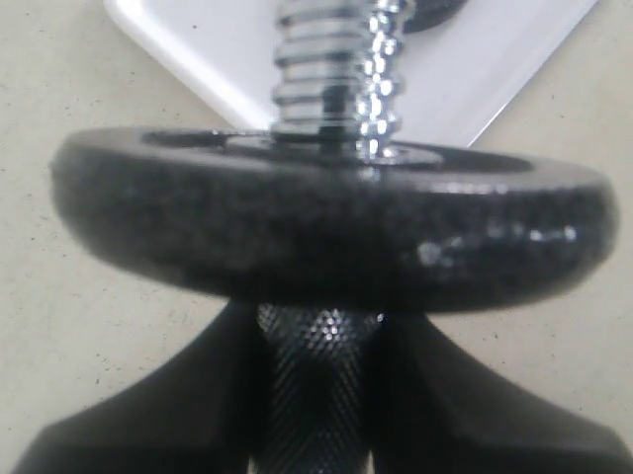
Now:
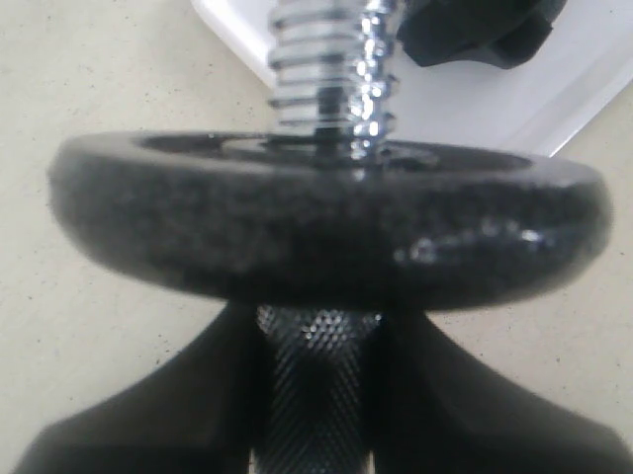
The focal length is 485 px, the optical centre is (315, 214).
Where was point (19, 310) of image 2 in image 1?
out of view
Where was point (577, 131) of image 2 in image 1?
[499, 112]
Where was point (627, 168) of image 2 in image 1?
[549, 144]
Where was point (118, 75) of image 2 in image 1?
[35, 91]
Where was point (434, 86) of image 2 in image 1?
hidden
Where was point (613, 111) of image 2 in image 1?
[533, 89]
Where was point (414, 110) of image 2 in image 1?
hidden
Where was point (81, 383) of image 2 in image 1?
[18, 414]
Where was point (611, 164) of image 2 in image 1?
[534, 141]
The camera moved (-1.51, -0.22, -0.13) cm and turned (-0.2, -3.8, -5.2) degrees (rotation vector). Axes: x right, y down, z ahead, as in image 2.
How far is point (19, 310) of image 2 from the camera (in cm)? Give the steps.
Match in image 1: out of view, so can't triangulate
Estimated depth ≈ 23.0 cm
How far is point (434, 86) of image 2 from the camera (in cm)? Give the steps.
Match in image 1: hidden, so can't triangulate
Estimated depth ≈ 25.8 cm
